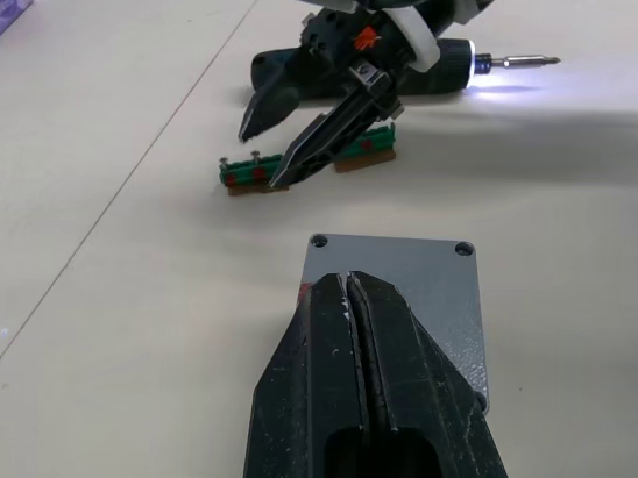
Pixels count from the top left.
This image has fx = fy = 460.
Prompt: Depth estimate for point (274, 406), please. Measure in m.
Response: 0.061 meters

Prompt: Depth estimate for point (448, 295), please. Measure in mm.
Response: 162 millimeters

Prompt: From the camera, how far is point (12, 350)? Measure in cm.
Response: 25.0 centimeters

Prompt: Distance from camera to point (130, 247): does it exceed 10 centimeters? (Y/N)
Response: Y

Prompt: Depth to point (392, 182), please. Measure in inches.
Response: 11.8 inches

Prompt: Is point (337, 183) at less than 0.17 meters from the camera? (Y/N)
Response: N

